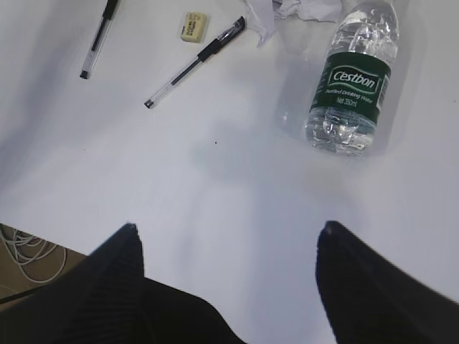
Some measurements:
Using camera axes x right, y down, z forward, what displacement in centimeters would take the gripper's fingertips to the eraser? (-4.2, -17.9, 28.7)
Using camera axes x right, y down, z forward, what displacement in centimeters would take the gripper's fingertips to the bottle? (10.6, -9.4, 18.6)
